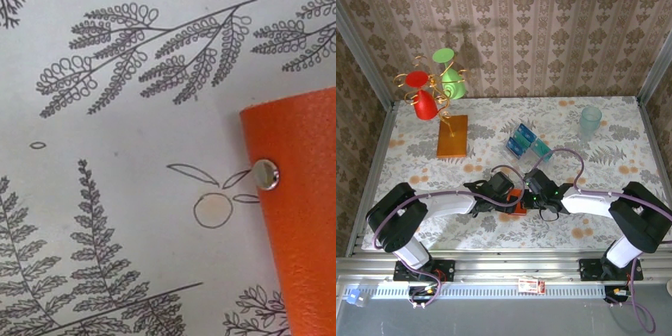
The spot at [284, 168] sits 9.4 cm from the camera.
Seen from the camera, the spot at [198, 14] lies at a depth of 10.6 cm.
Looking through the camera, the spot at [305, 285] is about 9.3 cm away.
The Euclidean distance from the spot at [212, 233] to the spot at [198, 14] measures 4.9 cm.
